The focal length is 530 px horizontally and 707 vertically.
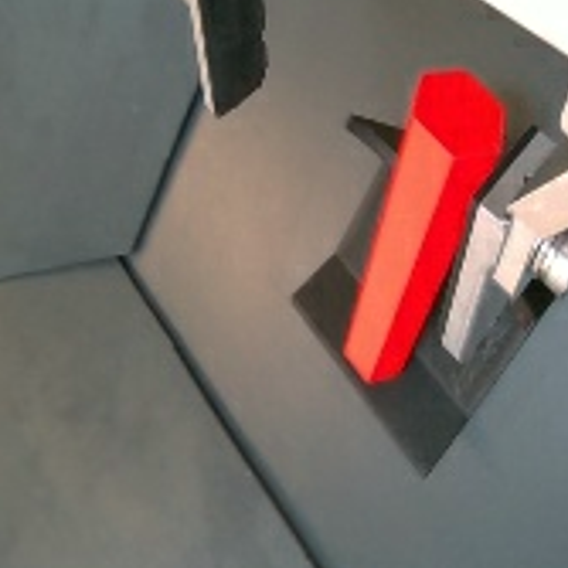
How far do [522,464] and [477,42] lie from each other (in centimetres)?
19.0

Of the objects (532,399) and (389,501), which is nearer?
(532,399)

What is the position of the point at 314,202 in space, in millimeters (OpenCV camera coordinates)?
(22, -43, 376)

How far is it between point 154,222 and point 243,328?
11.3 cm

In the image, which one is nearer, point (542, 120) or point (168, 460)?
point (542, 120)

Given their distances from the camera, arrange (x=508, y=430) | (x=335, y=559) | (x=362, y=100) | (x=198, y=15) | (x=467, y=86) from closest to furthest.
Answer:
(x=198, y=15)
(x=467, y=86)
(x=508, y=430)
(x=362, y=100)
(x=335, y=559)

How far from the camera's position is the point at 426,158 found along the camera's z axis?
20.9 cm

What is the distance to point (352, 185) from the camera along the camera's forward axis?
35.8 cm

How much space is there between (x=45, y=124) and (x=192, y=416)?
209mm

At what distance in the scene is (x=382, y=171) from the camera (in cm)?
33.7

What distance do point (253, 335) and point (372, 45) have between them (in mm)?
183

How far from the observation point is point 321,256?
1.234 ft

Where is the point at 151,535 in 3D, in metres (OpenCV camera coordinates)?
(-0.099, 0.142, 0.403)

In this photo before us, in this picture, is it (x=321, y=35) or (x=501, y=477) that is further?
(x=321, y=35)

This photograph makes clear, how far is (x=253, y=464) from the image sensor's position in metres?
0.427

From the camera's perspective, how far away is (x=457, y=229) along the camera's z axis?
232mm

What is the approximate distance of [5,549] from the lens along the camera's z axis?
404mm

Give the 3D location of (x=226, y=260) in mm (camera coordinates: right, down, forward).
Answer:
(-45, -14, 426)

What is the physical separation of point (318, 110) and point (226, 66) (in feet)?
0.752

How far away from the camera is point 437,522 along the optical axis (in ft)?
1.125

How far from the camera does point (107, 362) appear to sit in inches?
17.89

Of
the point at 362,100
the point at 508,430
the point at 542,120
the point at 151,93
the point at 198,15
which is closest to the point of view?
the point at 198,15

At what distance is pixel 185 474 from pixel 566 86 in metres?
0.330
